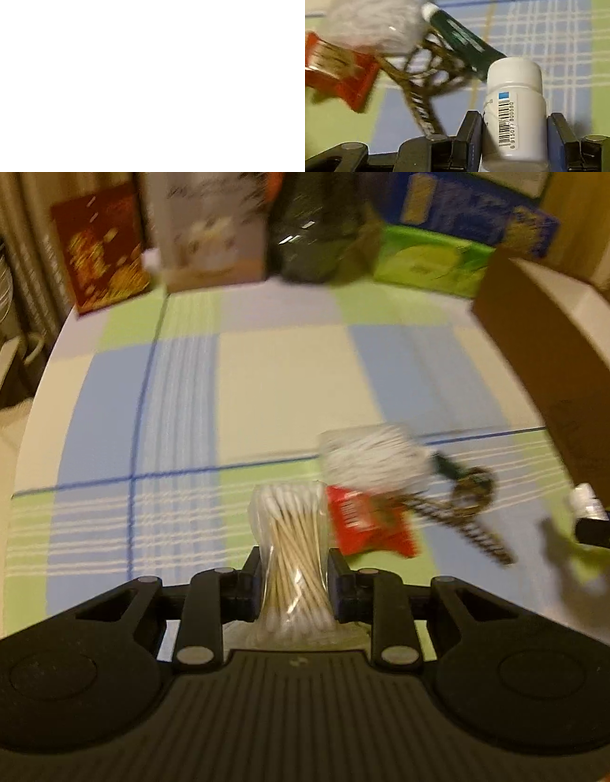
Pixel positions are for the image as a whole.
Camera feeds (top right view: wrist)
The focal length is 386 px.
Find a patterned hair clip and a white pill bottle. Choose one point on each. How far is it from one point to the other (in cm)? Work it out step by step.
Patterned hair clip: at (423, 85), depth ≈ 25.9 cm
White pill bottle: at (515, 116), depth ≈ 13.3 cm
Offset across the image ≈ 6.3 cm
Depth offset = 25.9 - 13.3 = 12.6 cm
Distance = sqrt(offset across the image^2 + depth offset^2) = sqrt(6.3^2 + 12.6^2) = 14.1 cm
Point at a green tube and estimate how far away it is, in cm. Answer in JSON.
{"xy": [459, 36], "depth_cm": 26.8}
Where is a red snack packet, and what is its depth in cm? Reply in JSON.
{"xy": [330, 67], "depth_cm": 25.6}
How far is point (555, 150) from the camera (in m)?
0.116
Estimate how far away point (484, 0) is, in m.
0.295
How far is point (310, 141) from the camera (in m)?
0.252
